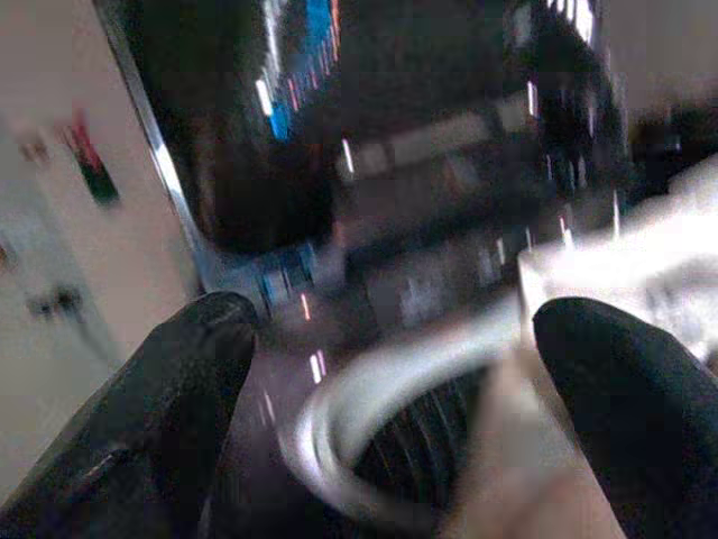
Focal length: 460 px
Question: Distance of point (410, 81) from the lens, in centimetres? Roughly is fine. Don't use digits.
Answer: Forty-three centimetres

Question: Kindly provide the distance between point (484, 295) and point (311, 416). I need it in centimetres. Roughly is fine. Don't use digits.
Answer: Twenty-one centimetres

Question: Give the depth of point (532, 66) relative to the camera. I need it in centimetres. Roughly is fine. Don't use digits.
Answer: Forty-six centimetres

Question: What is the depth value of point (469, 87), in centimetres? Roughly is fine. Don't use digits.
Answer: Forty-five centimetres

